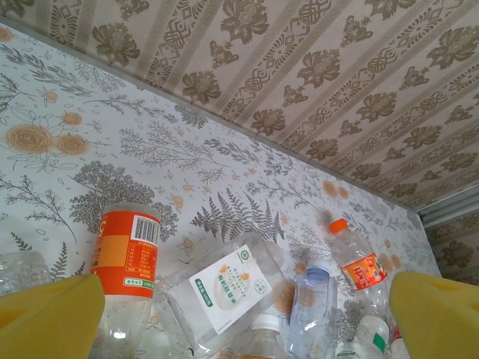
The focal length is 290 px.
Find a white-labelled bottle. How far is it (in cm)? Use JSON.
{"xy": [228, 287], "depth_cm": 30.6}
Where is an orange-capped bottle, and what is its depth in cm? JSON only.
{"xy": [359, 265], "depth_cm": 45.7}
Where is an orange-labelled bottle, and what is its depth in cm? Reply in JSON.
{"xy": [125, 250], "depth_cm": 25.8}
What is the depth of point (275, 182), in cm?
51.2
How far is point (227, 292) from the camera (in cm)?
30.2
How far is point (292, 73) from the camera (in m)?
0.468
